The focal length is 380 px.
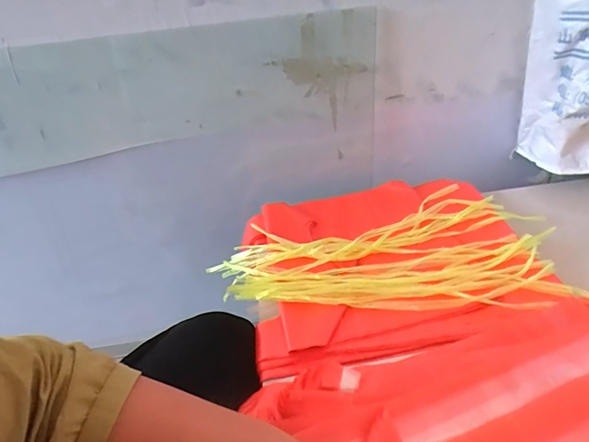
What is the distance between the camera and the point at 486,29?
0.784 m

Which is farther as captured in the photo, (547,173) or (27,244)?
(27,244)

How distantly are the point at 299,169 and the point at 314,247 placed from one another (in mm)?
316

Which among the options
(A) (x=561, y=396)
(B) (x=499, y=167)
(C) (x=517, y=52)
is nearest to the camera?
(A) (x=561, y=396)

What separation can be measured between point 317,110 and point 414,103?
0.702 ft

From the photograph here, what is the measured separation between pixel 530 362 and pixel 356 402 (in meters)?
0.206

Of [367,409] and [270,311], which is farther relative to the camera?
[270,311]

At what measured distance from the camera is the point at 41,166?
0.785 metres

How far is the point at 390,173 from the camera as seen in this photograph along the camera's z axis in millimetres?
906

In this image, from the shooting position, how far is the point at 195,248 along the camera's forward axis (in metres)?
1.105

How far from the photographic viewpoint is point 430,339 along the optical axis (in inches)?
21.32

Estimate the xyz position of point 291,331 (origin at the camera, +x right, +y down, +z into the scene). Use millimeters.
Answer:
(-4, 159, 553)

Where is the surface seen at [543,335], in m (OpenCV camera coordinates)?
(0.308, 0.141, 0.472)

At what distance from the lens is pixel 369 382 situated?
1.515 feet

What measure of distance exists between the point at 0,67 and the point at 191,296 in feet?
2.471

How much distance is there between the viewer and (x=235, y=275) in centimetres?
66.6

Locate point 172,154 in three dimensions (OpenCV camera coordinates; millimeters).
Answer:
(-264, -144, 829)

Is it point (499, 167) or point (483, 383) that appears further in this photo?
point (499, 167)

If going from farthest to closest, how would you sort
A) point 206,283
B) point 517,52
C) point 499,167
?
point 206,283, point 499,167, point 517,52

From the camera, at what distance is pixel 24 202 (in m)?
0.850

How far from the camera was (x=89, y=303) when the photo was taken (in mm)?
1117

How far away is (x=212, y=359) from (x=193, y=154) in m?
0.440

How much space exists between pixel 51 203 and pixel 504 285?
927mm
